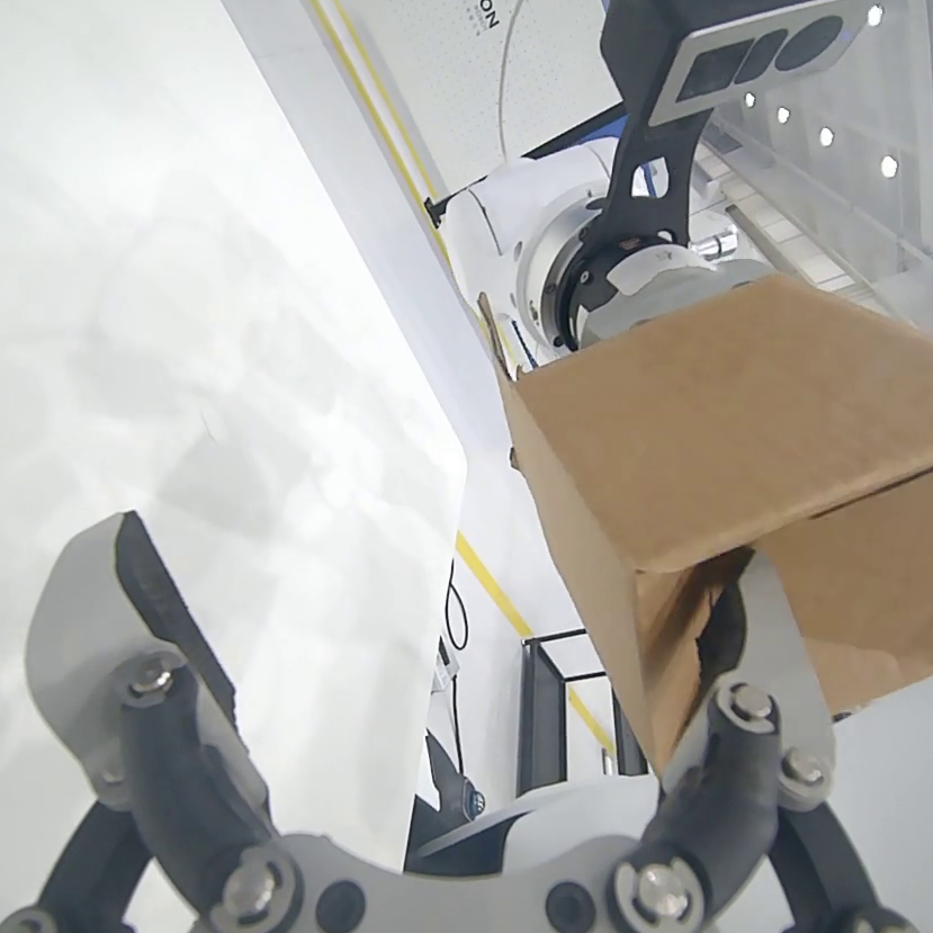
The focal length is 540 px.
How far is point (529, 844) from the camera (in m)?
0.55
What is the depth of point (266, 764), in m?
0.30
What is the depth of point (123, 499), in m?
0.26
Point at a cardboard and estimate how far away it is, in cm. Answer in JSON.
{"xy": [782, 419], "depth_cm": 9.8}
